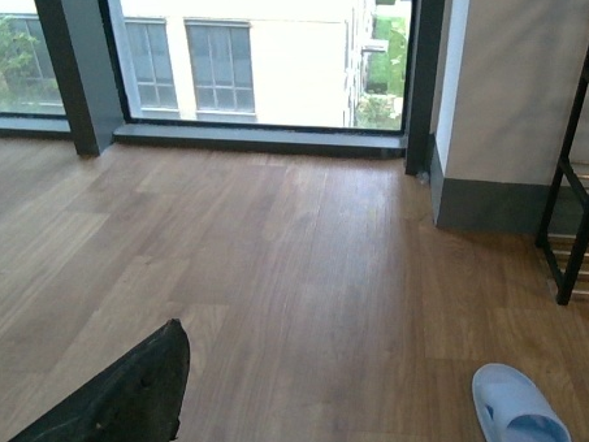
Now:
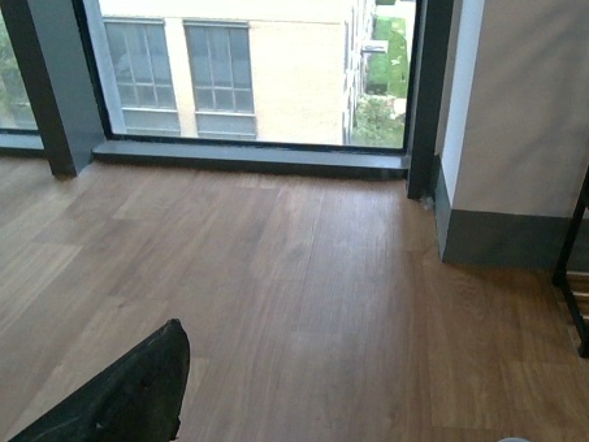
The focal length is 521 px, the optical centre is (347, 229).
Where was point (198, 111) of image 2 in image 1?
[199, 110]
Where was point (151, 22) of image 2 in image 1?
[152, 22]
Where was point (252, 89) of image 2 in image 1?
[253, 88]
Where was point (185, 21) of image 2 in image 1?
[186, 20]
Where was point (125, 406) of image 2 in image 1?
on the gripper
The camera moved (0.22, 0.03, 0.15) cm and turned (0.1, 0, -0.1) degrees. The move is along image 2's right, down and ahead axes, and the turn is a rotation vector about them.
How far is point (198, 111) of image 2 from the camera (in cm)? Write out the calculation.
Match in image 1: (199, 110)
Lens distortion: small
With the camera's turn undone = (199, 110) rotated by (-0.1, 0, 0.1) degrees = (199, 111)
Shift in x = 199 - 198 = 1 px, too small to triangulate
Depth ≈ 142.4 cm
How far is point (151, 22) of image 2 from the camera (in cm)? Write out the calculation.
Match in image 1: (152, 22)
Lens distortion: small
With the camera's turn undone = (152, 22) rotated by (-0.1, 0, 0.1) degrees = (152, 23)
Shift in x = 152 - 151 = 1 px, too small to triangulate
Depth ≈ 131.2 cm
